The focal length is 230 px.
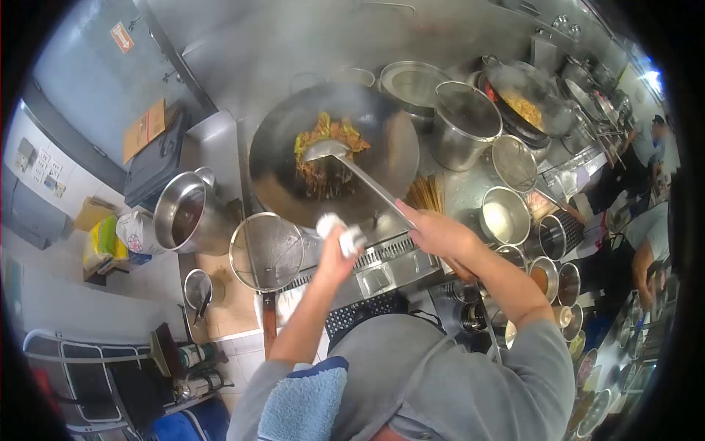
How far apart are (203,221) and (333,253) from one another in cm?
35.1

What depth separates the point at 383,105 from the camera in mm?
610

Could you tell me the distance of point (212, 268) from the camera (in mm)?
654

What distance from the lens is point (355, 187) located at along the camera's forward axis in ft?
2.229

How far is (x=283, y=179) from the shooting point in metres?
0.602

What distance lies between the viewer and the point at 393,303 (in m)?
1.271

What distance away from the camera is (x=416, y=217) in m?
0.366

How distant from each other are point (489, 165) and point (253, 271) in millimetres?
918

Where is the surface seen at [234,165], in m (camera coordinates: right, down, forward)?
(-0.434, -0.233, 0.815)

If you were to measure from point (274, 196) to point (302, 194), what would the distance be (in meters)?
0.081

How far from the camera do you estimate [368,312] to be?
1272 millimetres

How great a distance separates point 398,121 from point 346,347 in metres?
0.560

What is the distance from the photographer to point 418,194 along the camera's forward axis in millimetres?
646

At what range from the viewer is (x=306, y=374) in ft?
0.749

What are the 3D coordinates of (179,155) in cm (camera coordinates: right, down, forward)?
(-69.9, -28.9, 74.7)

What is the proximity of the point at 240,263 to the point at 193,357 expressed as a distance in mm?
914

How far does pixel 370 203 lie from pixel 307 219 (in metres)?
0.211

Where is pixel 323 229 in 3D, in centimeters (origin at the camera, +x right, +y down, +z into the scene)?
(-3.9, 1.4, 47.3)
